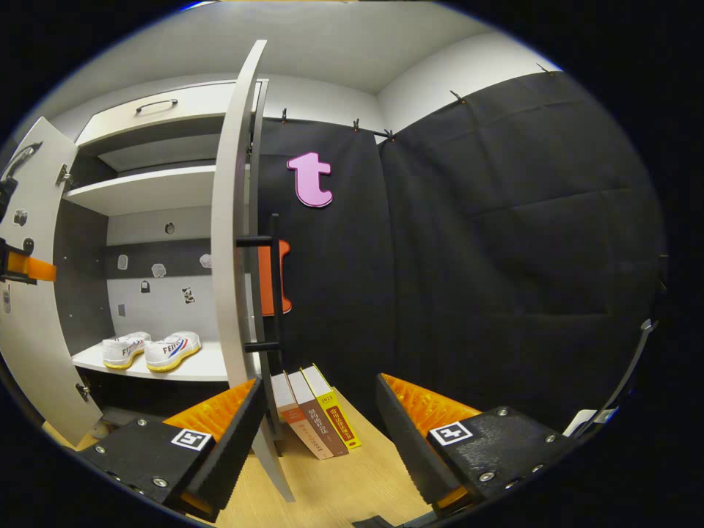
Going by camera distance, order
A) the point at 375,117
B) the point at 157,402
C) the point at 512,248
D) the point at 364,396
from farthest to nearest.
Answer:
the point at 375,117
the point at 364,396
the point at 512,248
the point at 157,402

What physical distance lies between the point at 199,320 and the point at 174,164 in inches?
22.44

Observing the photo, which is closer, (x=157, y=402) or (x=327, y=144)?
(x=157, y=402)

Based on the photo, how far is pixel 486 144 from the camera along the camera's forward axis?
695 millimetres

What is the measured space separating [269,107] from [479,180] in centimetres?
122.8

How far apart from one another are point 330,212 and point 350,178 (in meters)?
0.241

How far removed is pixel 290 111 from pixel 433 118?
32.70 inches

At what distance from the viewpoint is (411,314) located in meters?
1.040

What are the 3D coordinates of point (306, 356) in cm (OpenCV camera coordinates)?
(-18.1, 44.5, 92.0)

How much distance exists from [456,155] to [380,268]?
0.675 metres

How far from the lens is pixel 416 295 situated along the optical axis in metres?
1.030

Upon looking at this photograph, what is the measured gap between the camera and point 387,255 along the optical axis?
110.2 centimetres

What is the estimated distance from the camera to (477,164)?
753 millimetres

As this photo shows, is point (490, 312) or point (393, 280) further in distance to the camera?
point (393, 280)

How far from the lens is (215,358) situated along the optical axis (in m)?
0.417

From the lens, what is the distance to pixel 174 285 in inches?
21.59

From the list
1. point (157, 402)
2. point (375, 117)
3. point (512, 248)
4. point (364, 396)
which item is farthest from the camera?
point (375, 117)

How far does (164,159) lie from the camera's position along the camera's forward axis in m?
0.480

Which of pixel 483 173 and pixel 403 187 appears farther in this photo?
pixel 403 187

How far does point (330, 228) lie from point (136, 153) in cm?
82.9

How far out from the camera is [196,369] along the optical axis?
1.165 ft

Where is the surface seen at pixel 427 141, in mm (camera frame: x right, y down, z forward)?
(384, -655, 946)

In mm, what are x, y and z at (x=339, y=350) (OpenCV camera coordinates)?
(-47, 429, 976)
